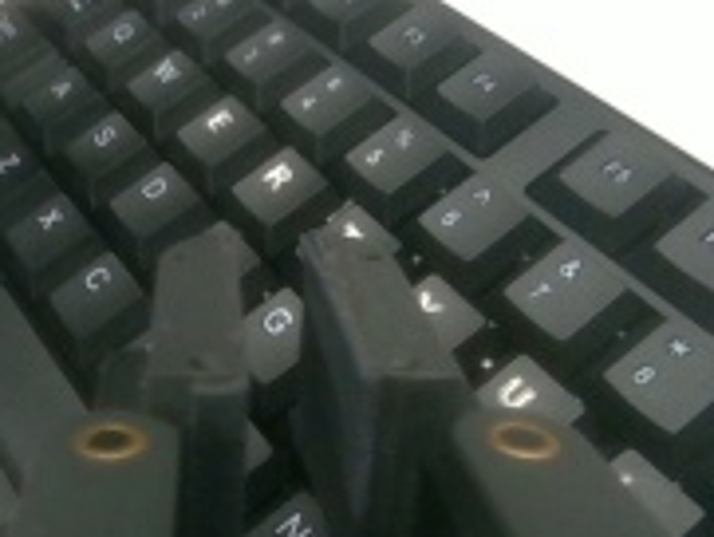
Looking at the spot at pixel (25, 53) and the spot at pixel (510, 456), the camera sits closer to the spot at pixel (510, 456).
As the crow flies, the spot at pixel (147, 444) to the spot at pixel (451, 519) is 2.6 cm.
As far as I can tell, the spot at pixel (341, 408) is 8.4 cm from the camera.
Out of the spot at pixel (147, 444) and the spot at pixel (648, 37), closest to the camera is the spot at pixel (147, 444).
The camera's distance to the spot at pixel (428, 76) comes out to 16.8 cm.
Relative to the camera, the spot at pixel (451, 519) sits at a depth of 7.4 cm.
